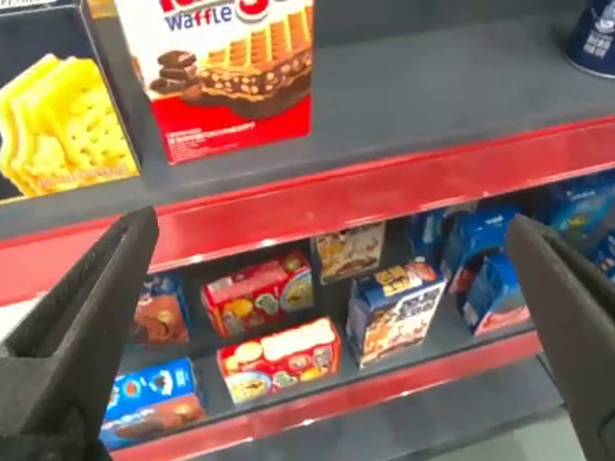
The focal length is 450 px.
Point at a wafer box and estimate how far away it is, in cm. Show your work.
Pixel: (223, 50)
Opposite edges: (143, 81), (309, 81)
Size in pixels = 309 - 143 = 166 px
True size: about 9.6 cm
Distance from the camera = focal length * true size / size in pixels = 450 * 9.6 / 166 = 26.0 cm
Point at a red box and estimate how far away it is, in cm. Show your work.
Pixel: (247, 299)
Opposite edges: (207, 312), (311, 277)
Size in pixels = sqrt((311 - 207)^2 + (312 - 277)^2) = 110 px
True size: about 14.6 cm
Distance from the camera = focal length * true size / size in pixels = 450 * 14.6 / 110 = 59.7 cm
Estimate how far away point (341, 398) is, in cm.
61.5
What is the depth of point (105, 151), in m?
0.262
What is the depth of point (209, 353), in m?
0.636
